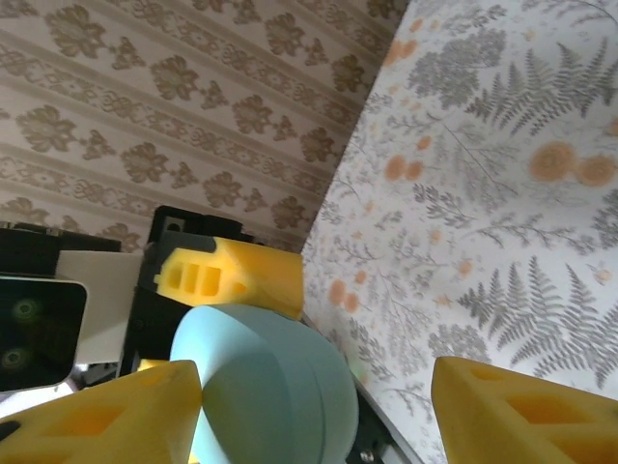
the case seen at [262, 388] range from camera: 8.2 cm
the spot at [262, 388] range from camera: 8.2 cm
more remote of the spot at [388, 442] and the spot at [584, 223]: the spot at [388, 442]
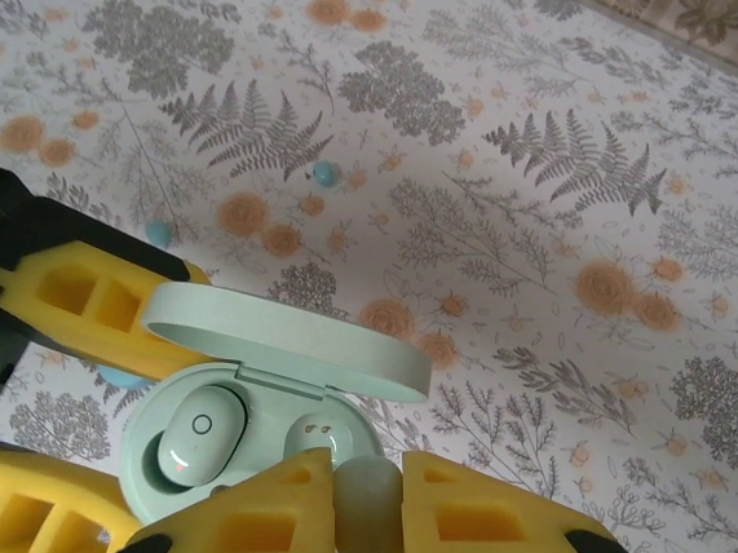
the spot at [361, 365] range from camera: 8.8 cm
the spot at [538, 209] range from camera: 41.8 cm
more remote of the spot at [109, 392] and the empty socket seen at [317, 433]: the spot at [109, 392]
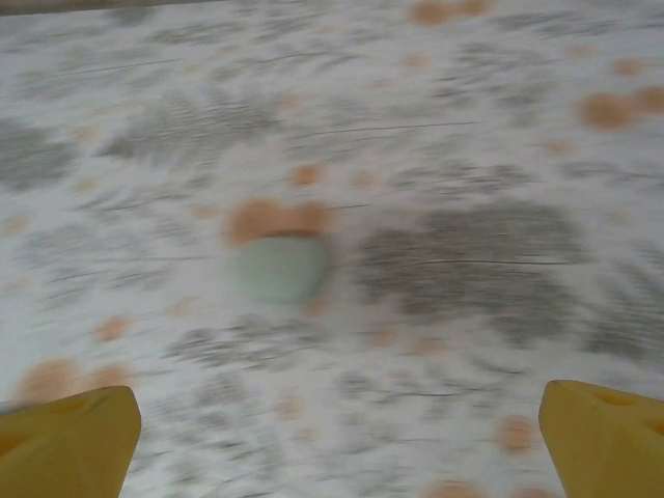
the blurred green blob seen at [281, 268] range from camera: 25.6 cm
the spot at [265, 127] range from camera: 33.9 cm
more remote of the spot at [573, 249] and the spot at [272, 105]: the spot at [272, 105]
